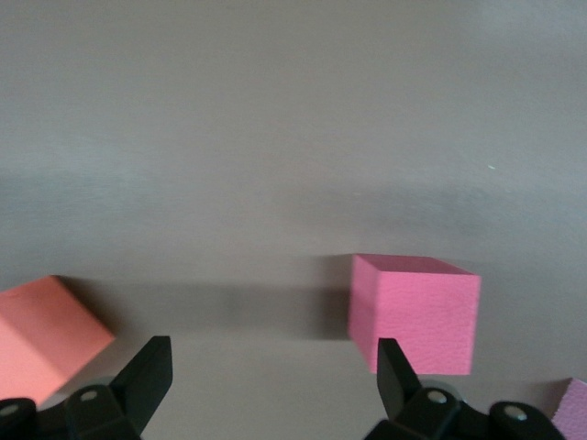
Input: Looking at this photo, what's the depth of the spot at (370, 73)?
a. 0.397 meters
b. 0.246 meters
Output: b.
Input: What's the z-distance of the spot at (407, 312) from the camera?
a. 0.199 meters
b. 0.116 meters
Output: a.
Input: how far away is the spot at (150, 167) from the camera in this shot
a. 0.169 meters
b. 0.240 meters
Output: b.
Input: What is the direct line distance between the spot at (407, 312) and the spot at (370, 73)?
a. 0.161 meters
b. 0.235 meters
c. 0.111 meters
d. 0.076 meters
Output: a.
